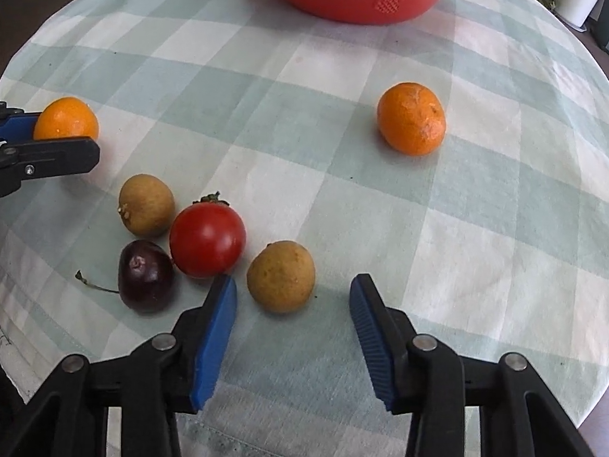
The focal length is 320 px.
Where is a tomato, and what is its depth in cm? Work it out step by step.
Pixel: (207, 240)
Edges: (175, 264), (237, 214)
Apparent size = sqrt((237 - 175)^2 + (264 - 214)^2) = 80 px
Real size ≈ 3.1 cm
Depth = focal length * real size / apparent size = 320 * 3.1 / 80 = 12.4 cm
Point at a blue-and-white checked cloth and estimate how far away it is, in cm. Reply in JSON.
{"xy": [519, 238], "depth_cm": 13.4}
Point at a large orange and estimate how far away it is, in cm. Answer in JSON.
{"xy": [409, 111], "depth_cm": 13.9}
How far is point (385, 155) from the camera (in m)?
0.16
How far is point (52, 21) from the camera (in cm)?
26.4
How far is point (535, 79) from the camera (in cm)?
19.0
